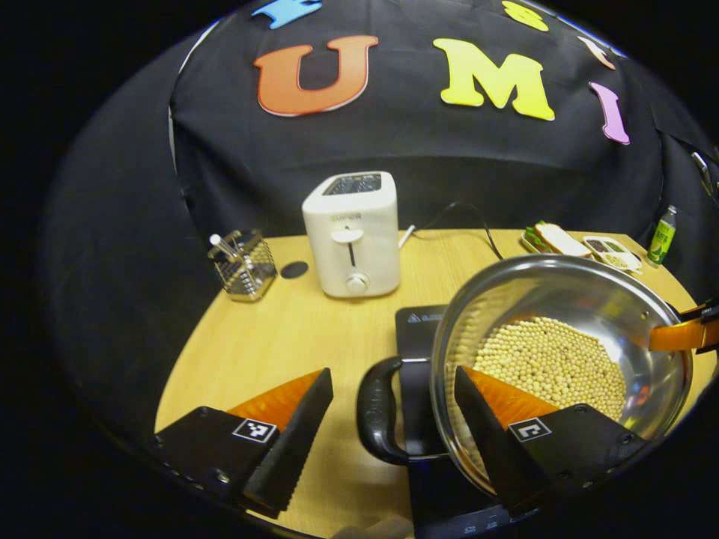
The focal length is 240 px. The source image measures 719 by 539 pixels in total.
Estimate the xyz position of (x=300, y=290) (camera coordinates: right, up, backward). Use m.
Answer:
(-0.094, -0.036, -0.370)

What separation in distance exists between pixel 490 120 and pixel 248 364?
0.709 m

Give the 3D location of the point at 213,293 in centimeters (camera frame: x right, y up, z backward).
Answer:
(-44.2, -7.6, -62.0)

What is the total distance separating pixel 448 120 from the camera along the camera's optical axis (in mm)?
419

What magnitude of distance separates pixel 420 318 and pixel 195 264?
61.9 centimetres

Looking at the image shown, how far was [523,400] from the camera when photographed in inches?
3.17

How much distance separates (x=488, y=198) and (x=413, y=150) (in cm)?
23.9

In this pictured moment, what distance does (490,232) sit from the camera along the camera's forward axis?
19.34 inches

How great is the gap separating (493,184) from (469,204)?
0.299 ft

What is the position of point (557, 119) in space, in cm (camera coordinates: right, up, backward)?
(50.2, 47.7, -34.3)

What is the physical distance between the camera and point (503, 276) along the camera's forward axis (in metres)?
0.181

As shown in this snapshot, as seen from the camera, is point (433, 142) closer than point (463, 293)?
No

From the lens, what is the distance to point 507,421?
67mm

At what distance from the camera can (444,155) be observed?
1.549 feet

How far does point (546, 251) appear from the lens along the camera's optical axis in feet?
1.203

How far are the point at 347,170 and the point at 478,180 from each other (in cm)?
31.9

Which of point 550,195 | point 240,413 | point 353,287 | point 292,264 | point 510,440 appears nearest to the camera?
point 510,440

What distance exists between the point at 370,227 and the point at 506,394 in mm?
229

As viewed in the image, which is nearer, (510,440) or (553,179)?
(510,440)

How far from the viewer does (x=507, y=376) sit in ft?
0.530

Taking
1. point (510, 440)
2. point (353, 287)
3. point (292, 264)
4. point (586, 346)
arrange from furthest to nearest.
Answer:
point (292, 264) → point (353, 287) → point (586, 346) → point (510, 440)

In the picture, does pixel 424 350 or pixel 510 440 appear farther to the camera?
pixel 424 350

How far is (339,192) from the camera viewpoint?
0.989 ft
